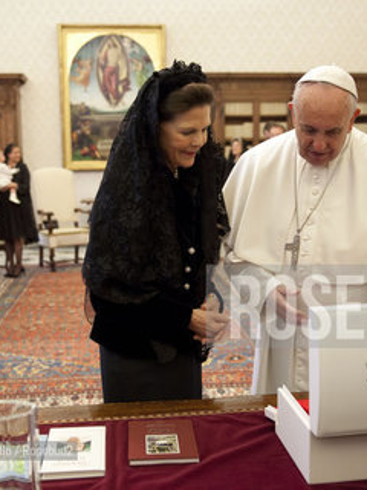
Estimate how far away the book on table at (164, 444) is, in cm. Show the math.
Edges: (127, 444), (196, 441)
Actual size ≈ 16.0 cm
Size in pixels = √((196 − 127)² + (444 − 441)²) = 69 px
Focal length ≈ 560 px
Distance from the camera = focal length × actual size ÷ size in pixels = 560 × 16.0 ÷ 69 = 129.9 cm
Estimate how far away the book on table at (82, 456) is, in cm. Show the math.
Edges: (40, 464), (106, 464)
Actual size ≈ 14.7 cm
Size in pixels = 106 − 40 = 66 px
Distance from the camera = focal length × actual size ÷ size in pixels = 560 × 14.7 ÷ 66 = 124.7 cm
